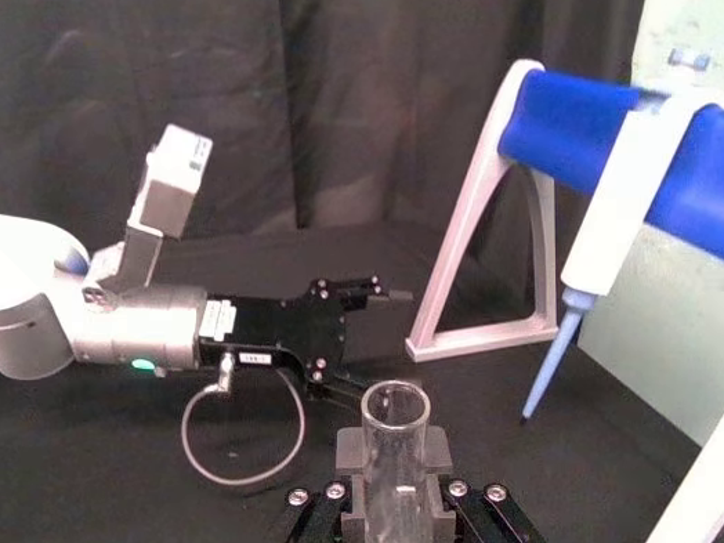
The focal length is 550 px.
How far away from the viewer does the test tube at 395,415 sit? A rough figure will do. 6 inches
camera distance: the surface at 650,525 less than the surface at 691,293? yes
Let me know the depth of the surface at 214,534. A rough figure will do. 14 inches
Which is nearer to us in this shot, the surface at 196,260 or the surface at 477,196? the surface at 477,196
